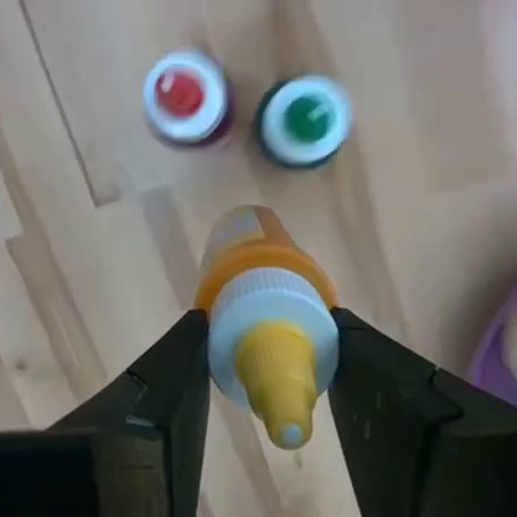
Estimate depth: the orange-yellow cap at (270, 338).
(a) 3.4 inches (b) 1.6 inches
(a)

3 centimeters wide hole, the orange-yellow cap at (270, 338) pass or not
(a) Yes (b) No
(a)

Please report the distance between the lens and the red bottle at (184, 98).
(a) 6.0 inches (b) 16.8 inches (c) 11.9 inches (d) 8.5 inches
(a)

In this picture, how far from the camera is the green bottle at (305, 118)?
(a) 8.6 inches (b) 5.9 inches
(b)

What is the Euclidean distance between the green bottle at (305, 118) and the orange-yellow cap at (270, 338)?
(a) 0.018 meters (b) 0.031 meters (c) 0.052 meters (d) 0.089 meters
(d)

